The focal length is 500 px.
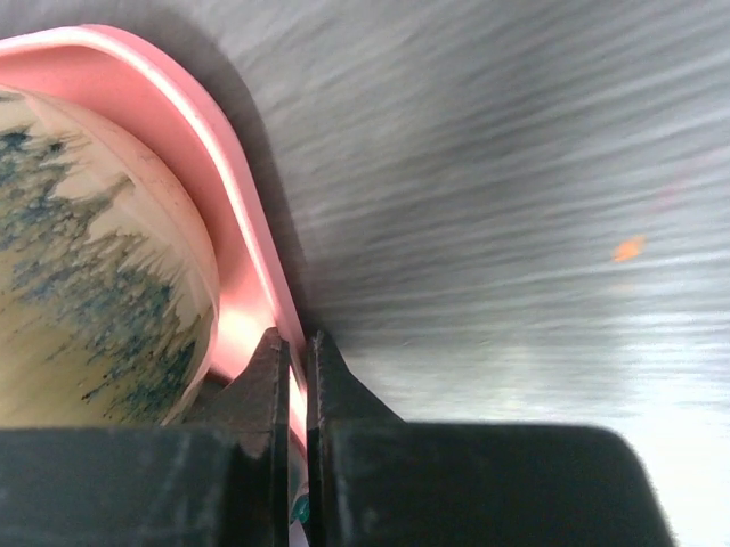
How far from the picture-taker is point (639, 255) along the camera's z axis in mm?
91

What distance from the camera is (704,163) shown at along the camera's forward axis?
7.8 centimetres

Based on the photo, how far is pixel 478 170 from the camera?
93mm

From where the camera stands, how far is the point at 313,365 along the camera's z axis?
11.2cm

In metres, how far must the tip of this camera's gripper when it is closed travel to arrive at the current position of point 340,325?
0.01

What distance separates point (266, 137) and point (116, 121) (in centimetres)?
4.1

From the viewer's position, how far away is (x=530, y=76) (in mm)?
80

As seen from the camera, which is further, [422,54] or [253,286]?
[253,286]

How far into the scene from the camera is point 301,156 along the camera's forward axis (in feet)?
0.35

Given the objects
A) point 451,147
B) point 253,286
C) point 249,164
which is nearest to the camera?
point 451,147

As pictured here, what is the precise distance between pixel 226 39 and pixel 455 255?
65 millimetres

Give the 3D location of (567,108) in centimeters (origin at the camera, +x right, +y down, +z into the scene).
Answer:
(3.1, -2.6, 8.1)

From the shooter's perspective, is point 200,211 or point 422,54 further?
point 200,211

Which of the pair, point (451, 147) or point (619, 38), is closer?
point (619, 38)

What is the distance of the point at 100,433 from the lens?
32 mm

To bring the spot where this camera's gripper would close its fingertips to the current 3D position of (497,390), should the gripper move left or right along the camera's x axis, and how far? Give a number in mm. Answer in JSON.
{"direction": "right", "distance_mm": 52}

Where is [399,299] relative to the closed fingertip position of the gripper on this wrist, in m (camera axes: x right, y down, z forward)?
(0.027, -0.014, -0.025)

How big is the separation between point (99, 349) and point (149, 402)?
0.67 inches

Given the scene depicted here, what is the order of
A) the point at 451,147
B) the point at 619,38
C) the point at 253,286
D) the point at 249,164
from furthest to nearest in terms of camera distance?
the point at 253,286, the point at 249,164, the point at 451,147, the point at 619,38

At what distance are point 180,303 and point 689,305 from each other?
0.10m

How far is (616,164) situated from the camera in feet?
0.27

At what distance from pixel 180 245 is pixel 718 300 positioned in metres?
0.10

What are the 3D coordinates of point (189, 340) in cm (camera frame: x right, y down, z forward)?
(-3.9, 1.5, 10.5)

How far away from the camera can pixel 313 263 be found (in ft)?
0.42

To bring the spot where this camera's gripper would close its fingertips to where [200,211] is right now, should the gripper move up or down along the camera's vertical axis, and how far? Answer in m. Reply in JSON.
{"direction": "up", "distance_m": 0.036}

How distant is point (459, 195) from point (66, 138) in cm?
7.8

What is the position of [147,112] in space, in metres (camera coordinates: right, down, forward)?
(-0.052, -0.038, 0.112)
